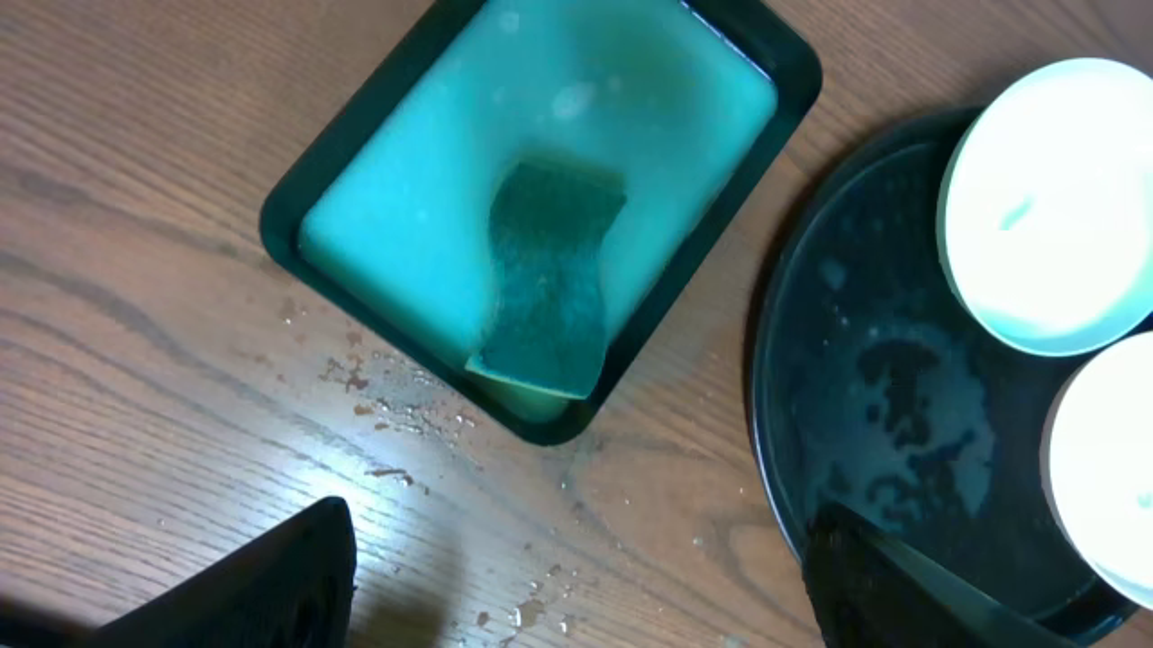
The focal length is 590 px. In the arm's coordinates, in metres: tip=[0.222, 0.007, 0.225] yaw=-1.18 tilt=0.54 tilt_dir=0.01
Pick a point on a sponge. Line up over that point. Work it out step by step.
Sponge: pixel (559, 204)
Going straight down, the gripper lands at: (485, 404)
Offset right in the picture ≈ 0.034 m
Offset up in the picture ≈ 0.105 m
Picture right, in the arm's axes = (cos(yaw), sin(yaw)) = (cos(-1.18), sin(-1.18)) = (0.381, -0.925)
Picture up, in the arm's axes = (-sin(yaw), cos(yaw)) = (0.925, 0.381)
Move = offset right × picture right + offset up × picture up = 0.034 × (0.381, -0.925) + 0.105 × (0.925, 0.381) = (0.110, 0.009) m
Target = tip + move = (0.222, 0.007) + (0.110, 0.009) = (0.332, 0.016) m
Length of the move = √(0.110² + 0.009²) = 0.110 m
Lined up already (within 0.02 m)? 0.110 ≥ 0.02, so no
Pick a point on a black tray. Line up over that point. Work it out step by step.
Black tray: pixel (890, 387)
Going straight down, the gripper lands at: (485, 404)
Offset right in the picture ≈ 0.255 m
Offset up in the picture ≈ 0.009 m
Picture right, in the arm's axes = (cos(yaw), sin(yaw)) = (cos(-1.18), sin(-1.18)) = (0.381, -0.925)
Picture up, in the arm's axes = (-sin(yaw), cos(yaw)) = (0.925, 0.381)
Move = offset right × picture right + offset up × picture up = 0.255 × (0.381, -0.925) + 0.009 × (0.925, 0.381) = (0.105, -0.232) m
Target = tip + move = (0.222, 0.007) + (0.105, -0.232) = (0.327, -0.225) m
Length of the move = √(0.105² + (-0.232)²) = 0.255 m
Lined up already (within 0.02 m)? 0.255 ≥ 0.02, so no
